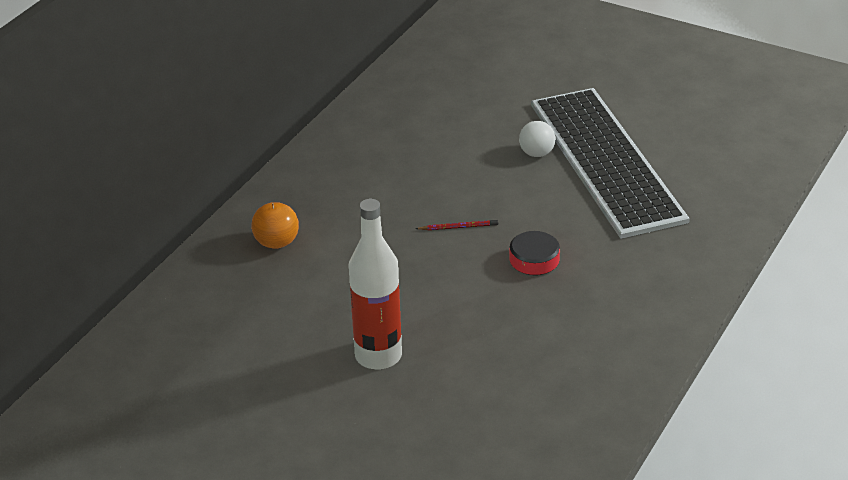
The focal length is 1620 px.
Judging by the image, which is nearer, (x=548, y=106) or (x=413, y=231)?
(x=413, y=231)

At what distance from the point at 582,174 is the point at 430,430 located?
2.233ft

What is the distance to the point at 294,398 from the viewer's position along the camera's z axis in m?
2.520

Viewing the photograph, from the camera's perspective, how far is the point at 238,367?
2.577 m

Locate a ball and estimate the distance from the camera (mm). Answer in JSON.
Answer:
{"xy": [537, 138], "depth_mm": 2950}

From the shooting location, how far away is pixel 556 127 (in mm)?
3039

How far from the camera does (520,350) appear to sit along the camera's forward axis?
2.592 metres

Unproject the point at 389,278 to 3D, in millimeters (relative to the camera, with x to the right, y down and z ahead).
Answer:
(-52, 58, 2459)

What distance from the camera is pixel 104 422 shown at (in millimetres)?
2489

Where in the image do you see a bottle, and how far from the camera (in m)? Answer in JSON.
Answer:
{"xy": [375, 294], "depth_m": 2.467}

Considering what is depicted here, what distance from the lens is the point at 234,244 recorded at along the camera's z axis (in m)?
2.819

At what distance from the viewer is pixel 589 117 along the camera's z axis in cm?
306.2

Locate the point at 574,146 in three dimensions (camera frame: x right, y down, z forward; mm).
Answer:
(278, -173, 2991)

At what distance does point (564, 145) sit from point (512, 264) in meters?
0.351

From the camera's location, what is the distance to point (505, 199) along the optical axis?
289.9cm

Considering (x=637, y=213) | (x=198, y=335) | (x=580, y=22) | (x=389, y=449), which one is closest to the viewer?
(x=389, y=449)

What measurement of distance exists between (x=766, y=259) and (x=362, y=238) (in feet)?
2.505

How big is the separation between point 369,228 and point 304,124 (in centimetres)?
83.5

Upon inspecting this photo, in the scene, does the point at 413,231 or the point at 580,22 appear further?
the point at 580,22
